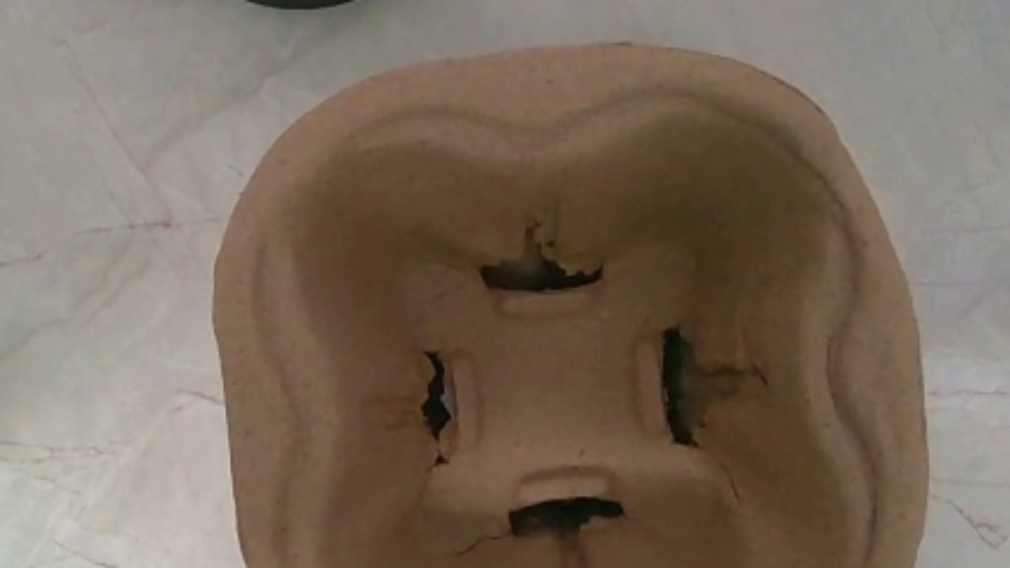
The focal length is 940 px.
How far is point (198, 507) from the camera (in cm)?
24.5
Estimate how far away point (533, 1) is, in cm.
24.2
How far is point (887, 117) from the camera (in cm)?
23.5
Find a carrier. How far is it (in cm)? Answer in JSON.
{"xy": [569, 414], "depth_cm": 18.3}
